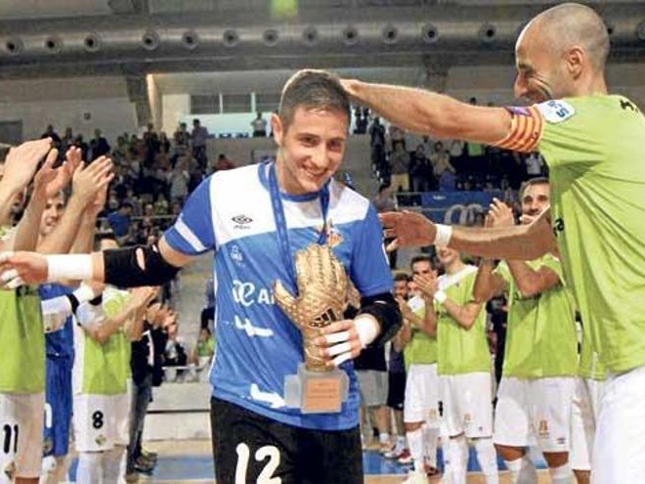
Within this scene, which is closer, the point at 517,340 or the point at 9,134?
the point at 517,340

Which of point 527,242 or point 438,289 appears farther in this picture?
point 438,289

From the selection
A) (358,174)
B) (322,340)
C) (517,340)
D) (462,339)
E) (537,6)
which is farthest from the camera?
(358,174)

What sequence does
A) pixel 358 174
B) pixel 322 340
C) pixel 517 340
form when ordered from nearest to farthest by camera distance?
pixel 322 340, pixel 517 340, pixel 358 174

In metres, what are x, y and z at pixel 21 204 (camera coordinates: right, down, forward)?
(-2.12, -0.26, 6.73)

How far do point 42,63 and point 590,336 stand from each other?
835 inches

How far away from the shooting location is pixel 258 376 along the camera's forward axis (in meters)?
3.52

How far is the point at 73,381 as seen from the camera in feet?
28.2

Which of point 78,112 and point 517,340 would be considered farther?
point 78,112

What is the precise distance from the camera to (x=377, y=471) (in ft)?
36.1

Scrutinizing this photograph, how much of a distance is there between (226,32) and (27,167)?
61.6ft

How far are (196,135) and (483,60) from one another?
8.36 m

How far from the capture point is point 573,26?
3.69m

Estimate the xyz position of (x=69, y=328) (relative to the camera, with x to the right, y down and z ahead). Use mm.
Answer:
(-2118, 721, 8037)

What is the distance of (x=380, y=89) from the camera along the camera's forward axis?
3516 mm

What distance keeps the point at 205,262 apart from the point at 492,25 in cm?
857

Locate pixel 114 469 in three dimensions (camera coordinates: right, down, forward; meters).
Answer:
(-1.97, 2.16, 9.09)

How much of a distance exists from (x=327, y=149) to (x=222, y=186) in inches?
19.6

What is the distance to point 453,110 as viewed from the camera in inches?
136

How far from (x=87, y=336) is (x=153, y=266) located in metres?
5.08

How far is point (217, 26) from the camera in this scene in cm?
2206

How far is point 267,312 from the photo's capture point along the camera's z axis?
3.54 metres

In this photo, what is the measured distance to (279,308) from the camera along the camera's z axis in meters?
3.52
